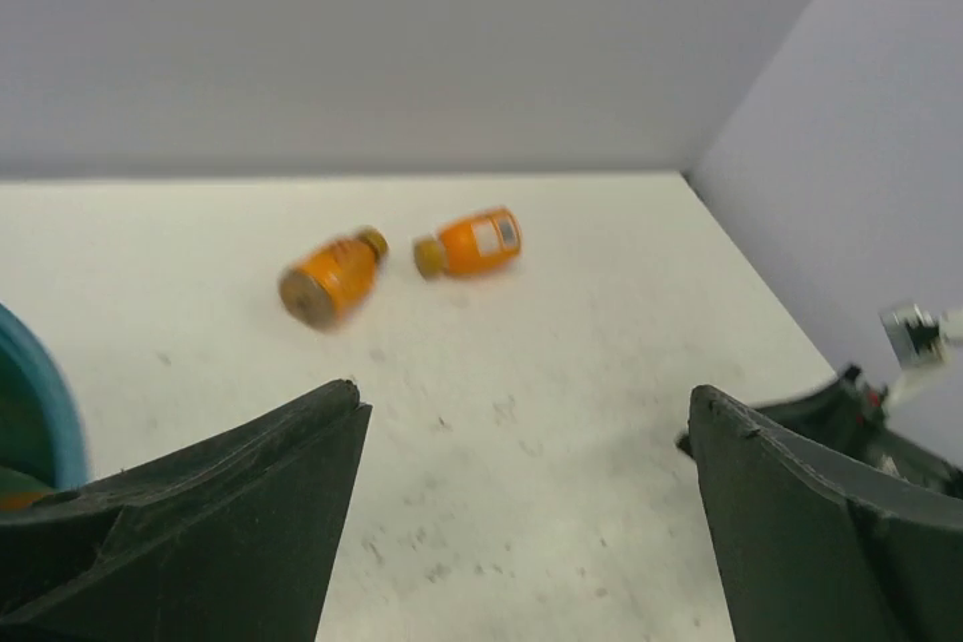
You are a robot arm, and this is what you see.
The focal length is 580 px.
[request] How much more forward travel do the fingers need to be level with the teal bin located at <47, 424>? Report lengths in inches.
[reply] 0.6
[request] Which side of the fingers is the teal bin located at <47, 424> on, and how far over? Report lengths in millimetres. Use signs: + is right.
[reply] -165
